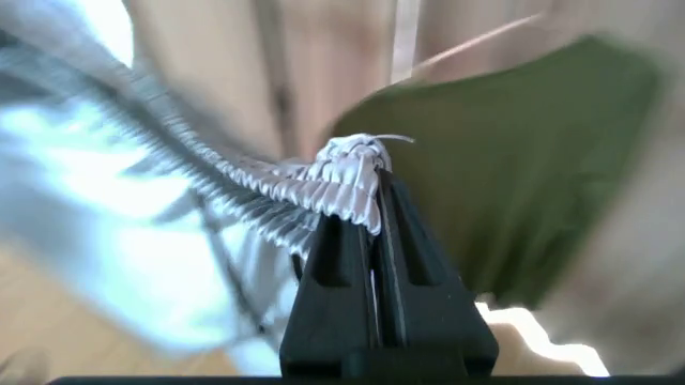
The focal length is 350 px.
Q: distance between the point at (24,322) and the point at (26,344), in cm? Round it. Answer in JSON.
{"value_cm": 10}
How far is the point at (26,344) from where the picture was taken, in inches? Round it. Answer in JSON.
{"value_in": 47}
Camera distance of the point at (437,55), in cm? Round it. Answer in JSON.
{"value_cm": 70}
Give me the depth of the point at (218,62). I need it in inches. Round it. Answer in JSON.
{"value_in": 42}
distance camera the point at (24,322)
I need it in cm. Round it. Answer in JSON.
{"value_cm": 126}
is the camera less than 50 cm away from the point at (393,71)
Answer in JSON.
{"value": false}
